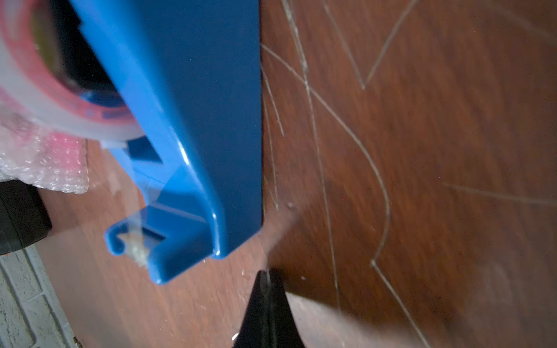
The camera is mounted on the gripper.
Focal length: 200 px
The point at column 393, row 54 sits 0.053 m from the camera.
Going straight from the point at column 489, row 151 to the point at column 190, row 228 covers 0.087 m.
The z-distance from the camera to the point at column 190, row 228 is 0.068 m.
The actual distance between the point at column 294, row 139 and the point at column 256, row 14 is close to 0.041 m.
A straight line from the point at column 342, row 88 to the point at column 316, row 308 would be 0.085 m long.
